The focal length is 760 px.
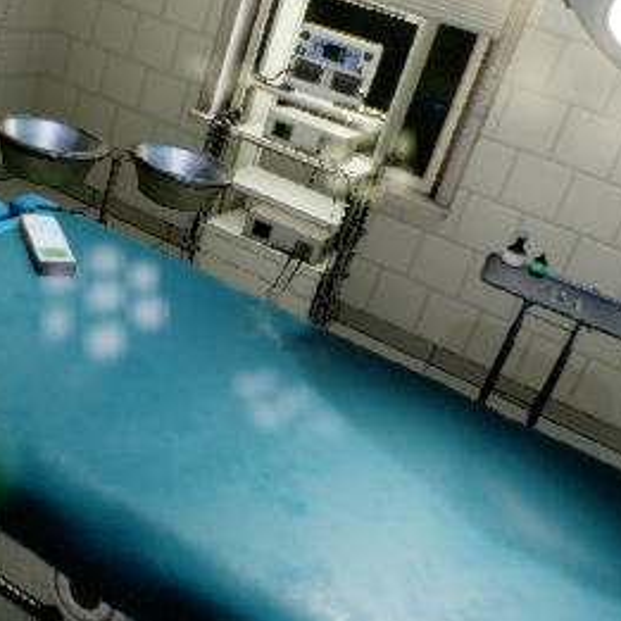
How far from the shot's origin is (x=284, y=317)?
1605 mm

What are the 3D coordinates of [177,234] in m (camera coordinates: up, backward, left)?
(0.43, -4.02, 0.73)

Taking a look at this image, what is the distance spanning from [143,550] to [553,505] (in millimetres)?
691

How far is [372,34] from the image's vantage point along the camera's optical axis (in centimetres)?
351

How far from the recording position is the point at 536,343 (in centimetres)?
360

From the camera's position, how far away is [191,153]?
281 cm

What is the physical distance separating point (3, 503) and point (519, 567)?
71cm

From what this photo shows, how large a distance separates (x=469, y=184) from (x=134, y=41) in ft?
6.09

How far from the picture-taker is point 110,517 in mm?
971

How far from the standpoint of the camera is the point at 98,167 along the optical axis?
4072 millimetres

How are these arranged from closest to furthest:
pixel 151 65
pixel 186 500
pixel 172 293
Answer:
pixel 186 500
pixel 172 293
pixel 151 65

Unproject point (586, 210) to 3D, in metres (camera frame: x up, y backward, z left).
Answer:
(0.45, -3.34, -1.17)

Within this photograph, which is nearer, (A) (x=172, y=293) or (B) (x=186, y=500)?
(B) (x=186, y=500)

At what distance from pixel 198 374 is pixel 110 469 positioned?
305mm

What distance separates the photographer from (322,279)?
3115mm

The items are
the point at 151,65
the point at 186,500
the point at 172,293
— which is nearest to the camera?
the point at 186,500

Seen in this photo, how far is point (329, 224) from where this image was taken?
3024mm

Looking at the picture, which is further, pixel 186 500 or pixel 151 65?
pixel 151 65

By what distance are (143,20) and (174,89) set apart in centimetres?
39

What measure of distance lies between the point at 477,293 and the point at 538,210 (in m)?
0.48

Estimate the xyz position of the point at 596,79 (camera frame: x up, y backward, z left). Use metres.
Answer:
(0.98, -3.17, -1.17)

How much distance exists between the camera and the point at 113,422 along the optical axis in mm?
1107
